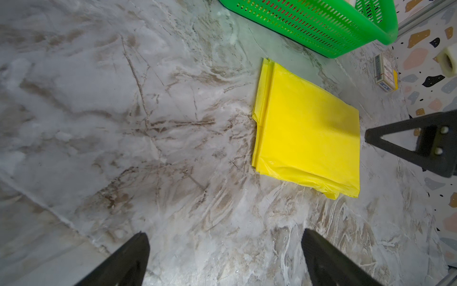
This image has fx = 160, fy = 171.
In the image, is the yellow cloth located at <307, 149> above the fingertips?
Yes.
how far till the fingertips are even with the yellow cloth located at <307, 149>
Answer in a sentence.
Projected onto the approach axis, the distance from the fingertips to the yellow cloth located at <307, 149> comes to 16.4 centimeters.
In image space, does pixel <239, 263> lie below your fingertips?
Yes.
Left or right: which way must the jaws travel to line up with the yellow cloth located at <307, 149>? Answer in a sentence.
The yellow cloth located at <307, 149> is positioned to the gripper's right.
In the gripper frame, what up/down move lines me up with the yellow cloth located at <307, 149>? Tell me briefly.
Shift 3.0 centimeters down.
